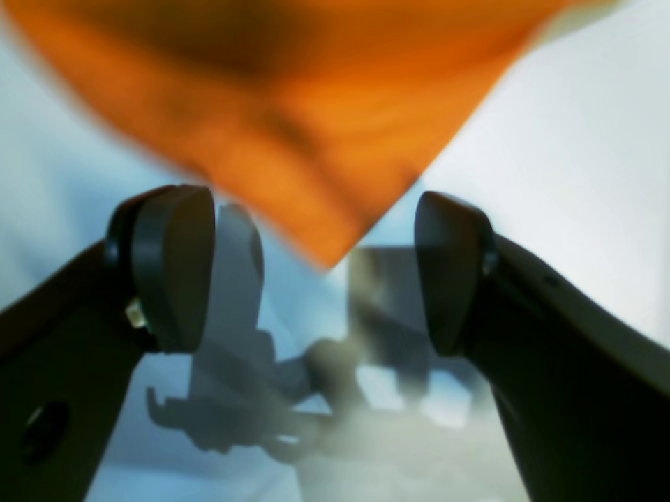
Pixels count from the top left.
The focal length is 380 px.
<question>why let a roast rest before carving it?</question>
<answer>Resting helps the meat hold on to its juices when it's cut.</answer>
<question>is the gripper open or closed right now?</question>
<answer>Open</answer>
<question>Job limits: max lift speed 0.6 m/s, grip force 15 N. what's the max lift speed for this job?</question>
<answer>0.6 m/s</answer>
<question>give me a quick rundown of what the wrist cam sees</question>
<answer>An orange, cloth-like item hangs or lies at the top of the view, with one corner pointing down between two dark gripper fingers. Below it is a pale surface with the gripper's shadow across it. The image is fairly blurry.</answer>
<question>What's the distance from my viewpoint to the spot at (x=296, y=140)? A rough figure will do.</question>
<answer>122mm.</answer>
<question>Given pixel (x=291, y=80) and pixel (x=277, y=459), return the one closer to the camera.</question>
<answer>Pixel (x=291, y=80).</answer>
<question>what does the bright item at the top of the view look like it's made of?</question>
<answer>It looks like soft fabric or cloth.</answer>
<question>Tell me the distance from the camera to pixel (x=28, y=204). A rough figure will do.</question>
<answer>145mm.</answer>
